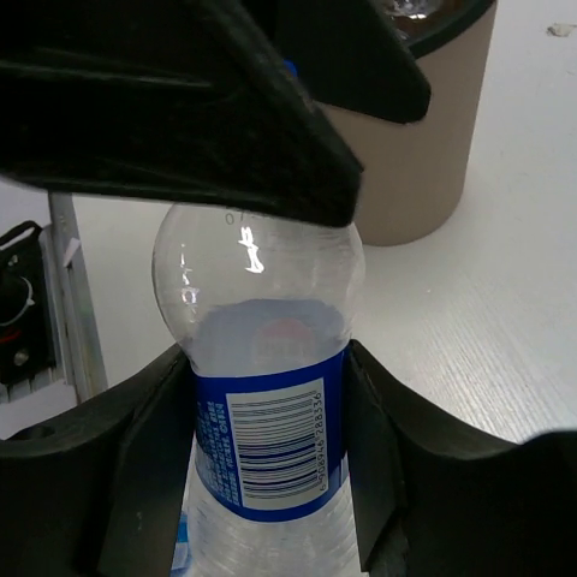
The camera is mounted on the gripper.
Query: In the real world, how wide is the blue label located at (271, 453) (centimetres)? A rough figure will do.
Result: Approximately 4 cm
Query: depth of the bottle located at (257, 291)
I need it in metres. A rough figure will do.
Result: Approximately 0.12 m
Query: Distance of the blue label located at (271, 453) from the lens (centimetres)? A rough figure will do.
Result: Approximately 12 cm
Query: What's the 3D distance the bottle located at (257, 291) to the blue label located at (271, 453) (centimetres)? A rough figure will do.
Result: Approximately 4 cm
